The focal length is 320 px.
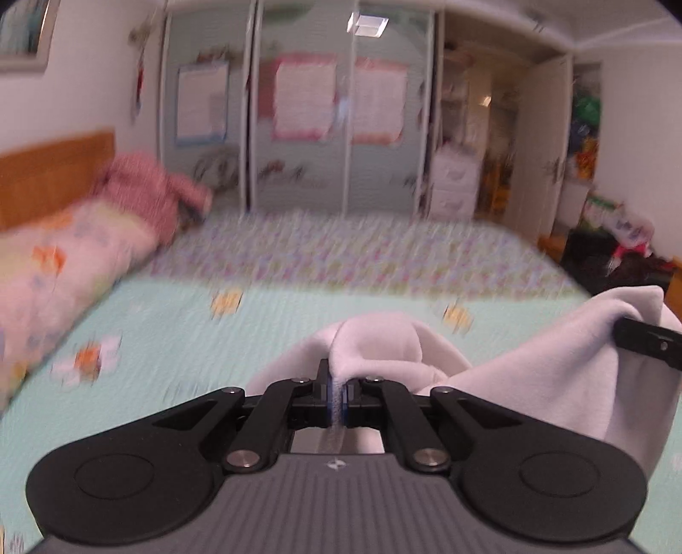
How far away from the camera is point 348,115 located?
1938mm

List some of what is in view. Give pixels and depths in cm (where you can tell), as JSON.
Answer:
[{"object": "white fleece garment", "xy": [554, 367]}, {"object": "floral sheet", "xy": [362, 256], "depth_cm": 104.5}, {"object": "pink checked garment", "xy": [145, 192], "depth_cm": 96.8}, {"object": "dark cluttered stand", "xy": [614, 260]}]

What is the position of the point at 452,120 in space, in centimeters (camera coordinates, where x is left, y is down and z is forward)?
(-97.7, -140.2, 225.2)

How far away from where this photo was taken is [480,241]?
124.3 centimetres

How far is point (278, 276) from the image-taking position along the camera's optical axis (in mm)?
898

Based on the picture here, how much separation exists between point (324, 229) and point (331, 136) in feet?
3.586

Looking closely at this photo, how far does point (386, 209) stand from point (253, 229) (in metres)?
1.282

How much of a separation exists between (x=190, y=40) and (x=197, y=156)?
0.931 metres

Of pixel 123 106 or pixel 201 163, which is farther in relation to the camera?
pixel 201 163

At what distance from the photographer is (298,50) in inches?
66.62

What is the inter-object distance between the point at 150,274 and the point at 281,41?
5.993ft

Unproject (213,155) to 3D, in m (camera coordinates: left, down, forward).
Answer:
(0.879, -0.961, 2.020)

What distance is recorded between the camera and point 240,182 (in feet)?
6.985

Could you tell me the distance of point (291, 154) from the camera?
2.053 m

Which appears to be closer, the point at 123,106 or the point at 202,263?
the point at 202,263

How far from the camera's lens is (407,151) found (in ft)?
6.798

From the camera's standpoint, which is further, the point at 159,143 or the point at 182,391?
the point at 159,143

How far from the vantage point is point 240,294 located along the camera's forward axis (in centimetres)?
79.0
